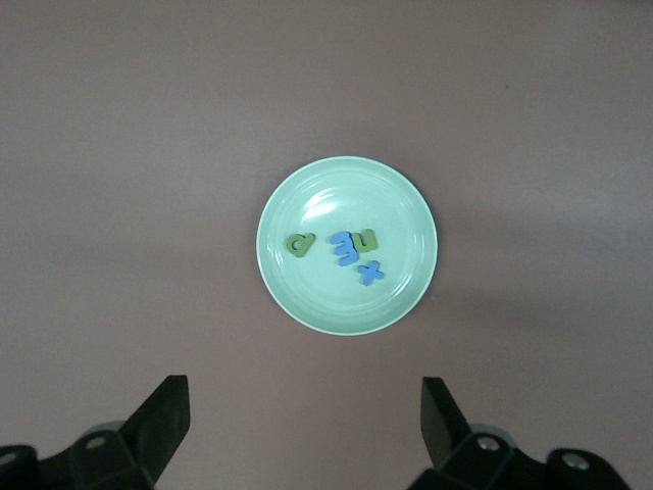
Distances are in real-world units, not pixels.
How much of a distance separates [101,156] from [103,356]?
0.258 meters

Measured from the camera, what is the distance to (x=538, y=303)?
45.1cm

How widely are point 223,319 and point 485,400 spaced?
333 mm

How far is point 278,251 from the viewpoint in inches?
18.21

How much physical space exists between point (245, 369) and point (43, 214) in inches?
12.75

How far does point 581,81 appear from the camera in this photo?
417 mm

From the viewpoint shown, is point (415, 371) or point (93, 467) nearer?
point (93, 467)

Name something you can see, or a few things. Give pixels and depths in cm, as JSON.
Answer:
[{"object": "green plate", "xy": [336, 301], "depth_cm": 46.9}]

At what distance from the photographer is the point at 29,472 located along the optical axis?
3.80 inches

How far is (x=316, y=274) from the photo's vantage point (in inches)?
18.45

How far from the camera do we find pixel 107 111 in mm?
474

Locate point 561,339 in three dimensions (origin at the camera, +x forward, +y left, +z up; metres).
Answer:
(0.453, -0.268, -0.104)

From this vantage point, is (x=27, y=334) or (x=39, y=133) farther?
(x=27, y=334)

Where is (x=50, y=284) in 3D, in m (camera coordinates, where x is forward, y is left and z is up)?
(0.511, 0.364, -0.045)

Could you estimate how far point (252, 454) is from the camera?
514 millimetres

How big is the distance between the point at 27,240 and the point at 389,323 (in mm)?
472

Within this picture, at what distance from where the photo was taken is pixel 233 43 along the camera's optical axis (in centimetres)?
44.9

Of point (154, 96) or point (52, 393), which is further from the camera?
point (52, 393)
